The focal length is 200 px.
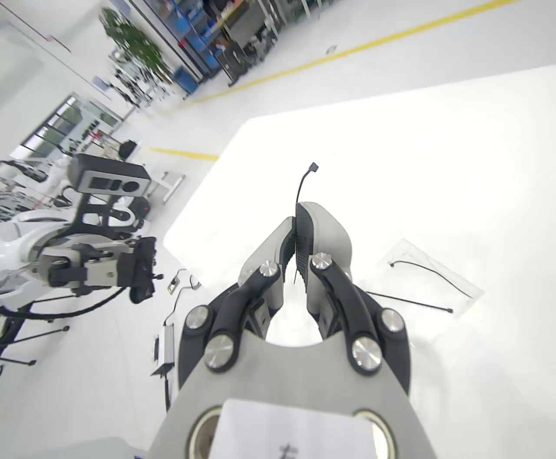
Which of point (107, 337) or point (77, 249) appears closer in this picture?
point (77, 249)

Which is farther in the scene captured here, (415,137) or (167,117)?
(167,117)

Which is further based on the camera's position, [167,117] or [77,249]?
[167,117]

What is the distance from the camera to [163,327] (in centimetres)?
137.8

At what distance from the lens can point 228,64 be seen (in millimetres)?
3427

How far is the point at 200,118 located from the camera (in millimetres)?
3622

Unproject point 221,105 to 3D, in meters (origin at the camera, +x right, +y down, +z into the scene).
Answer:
(-1.271, -1.908, 3.363)

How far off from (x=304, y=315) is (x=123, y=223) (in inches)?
109.08

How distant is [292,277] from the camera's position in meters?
0.363

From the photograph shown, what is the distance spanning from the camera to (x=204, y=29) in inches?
137.87

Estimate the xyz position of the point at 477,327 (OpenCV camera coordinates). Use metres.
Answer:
(0.205, 0.127, 0.217)

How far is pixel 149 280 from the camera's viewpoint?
0.647ft

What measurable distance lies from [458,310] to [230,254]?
0.431 m

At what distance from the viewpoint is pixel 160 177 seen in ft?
10.551

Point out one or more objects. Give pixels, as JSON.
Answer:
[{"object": "clear bag", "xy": [417, 252]}]

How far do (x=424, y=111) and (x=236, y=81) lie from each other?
4.112 metres

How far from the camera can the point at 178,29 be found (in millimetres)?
3518

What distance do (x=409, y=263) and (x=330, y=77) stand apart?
2312mm
